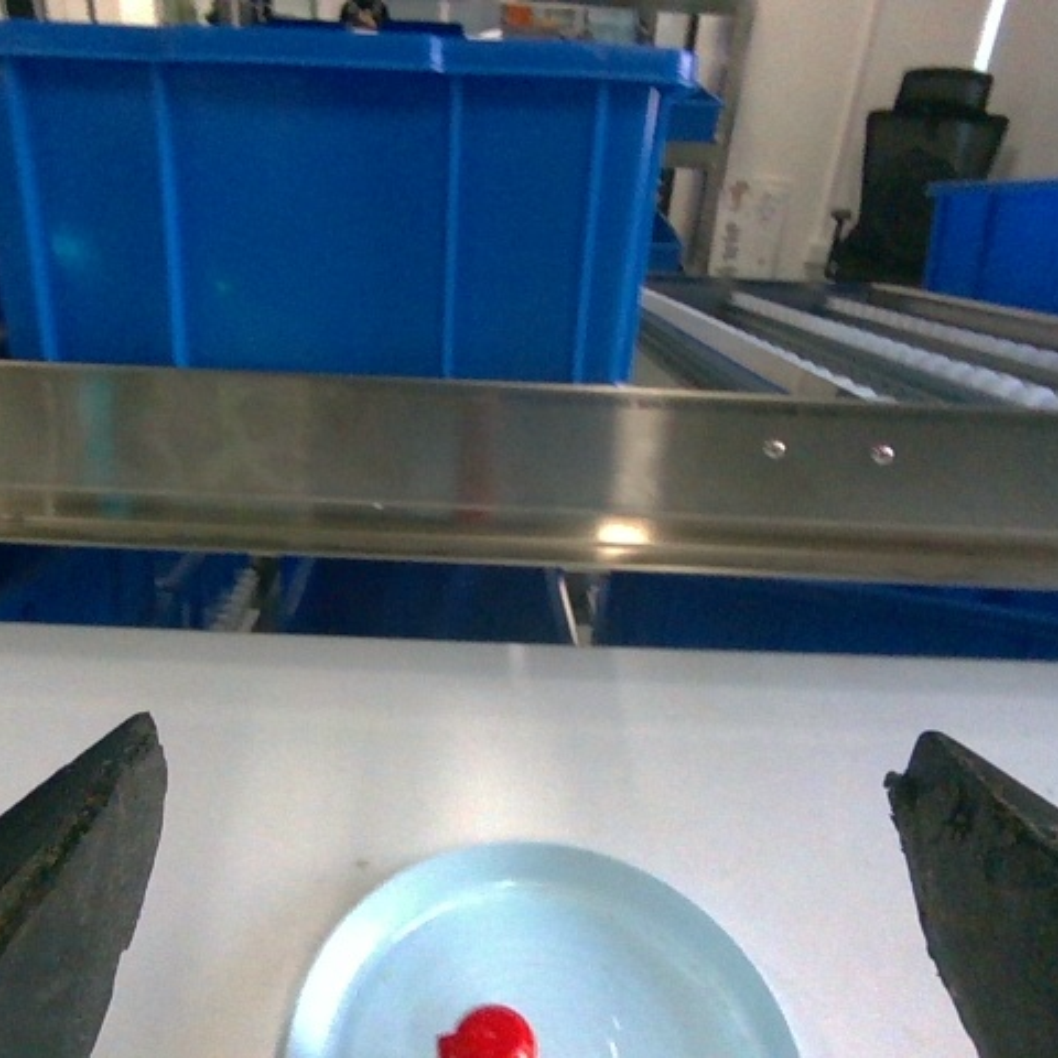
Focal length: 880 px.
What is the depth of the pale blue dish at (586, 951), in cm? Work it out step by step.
Real span ≈ 16.8 cm
Endpoints: (322, 951), (739, 951)
Span in the image = 739 − 322 = 417 px
Distance from the camera = focal length × real span ÷ span in the image = 880 × 16.8 ÷ 417 = 35.5 cm
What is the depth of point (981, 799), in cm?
8.4
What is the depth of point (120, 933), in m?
0.089
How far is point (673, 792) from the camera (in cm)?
45.7
